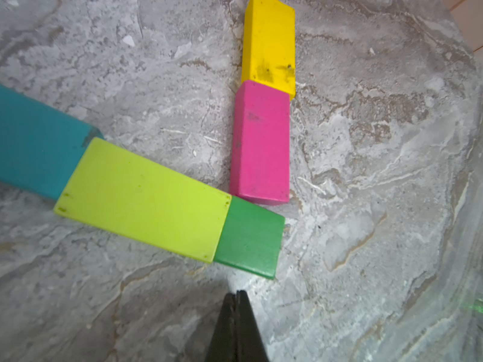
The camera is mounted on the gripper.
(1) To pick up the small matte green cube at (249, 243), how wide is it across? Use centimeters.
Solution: 2.9cm or so.
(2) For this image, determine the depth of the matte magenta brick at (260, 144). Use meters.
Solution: About 0.102m.
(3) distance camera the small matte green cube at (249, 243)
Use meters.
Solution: 0.091m or so.
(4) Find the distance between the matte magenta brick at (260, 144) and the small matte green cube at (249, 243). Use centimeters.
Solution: That's roughly 4.6cm.
